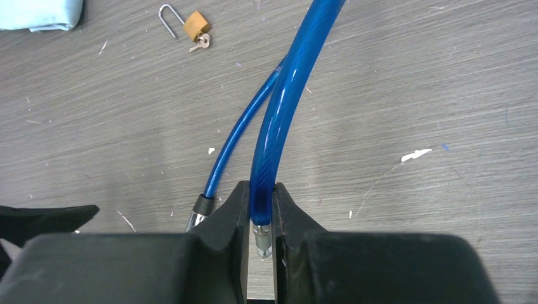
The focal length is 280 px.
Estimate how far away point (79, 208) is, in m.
0.317
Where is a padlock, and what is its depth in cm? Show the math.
Pixel: (196, 25)
Edge pixels: (187, 33), (204, 18)
Apparent size = sqrt((204 - 187)^2 + (33 - 18)^2) = 23 px
True size ≈ 2.9 cm
Distance = focal length * true size / apparent size = 280 * 2.9 / 23 = 35.3 cm
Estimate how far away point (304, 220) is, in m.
0.091
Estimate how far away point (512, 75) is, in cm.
24.7
